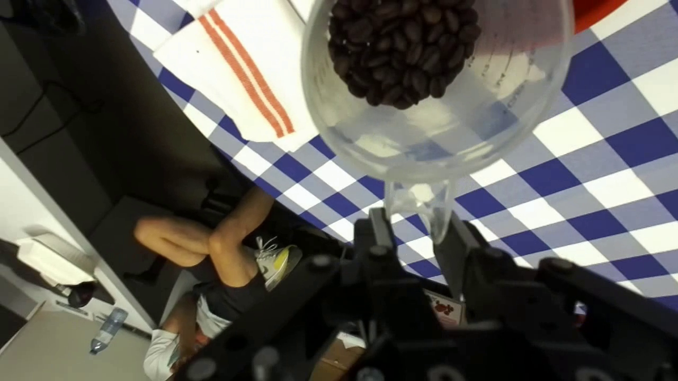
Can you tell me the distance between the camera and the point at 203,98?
0.463 m

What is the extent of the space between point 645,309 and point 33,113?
2.054 metres

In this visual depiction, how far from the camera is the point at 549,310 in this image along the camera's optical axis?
9.5cm

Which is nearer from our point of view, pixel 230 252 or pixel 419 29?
pixel 419 29

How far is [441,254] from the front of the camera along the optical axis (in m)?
0.170

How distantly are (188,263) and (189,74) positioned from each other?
103.1 cm

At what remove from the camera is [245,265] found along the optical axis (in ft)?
4.039

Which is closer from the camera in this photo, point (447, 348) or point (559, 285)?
point (447, 348)

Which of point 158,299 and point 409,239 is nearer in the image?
point 409,239

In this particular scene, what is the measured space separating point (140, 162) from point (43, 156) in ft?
1.234

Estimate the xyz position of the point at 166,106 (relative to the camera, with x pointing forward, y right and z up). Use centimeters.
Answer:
(149.1, -66.6, 32.7)

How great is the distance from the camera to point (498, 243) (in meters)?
0.498

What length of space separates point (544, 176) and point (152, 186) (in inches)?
78.02

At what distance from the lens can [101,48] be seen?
1.365m

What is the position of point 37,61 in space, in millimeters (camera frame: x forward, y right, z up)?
(1517, -1179, 506)

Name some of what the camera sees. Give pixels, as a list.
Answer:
- jug [440,134]

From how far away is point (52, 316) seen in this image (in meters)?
1.791

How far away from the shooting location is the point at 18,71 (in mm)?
1517
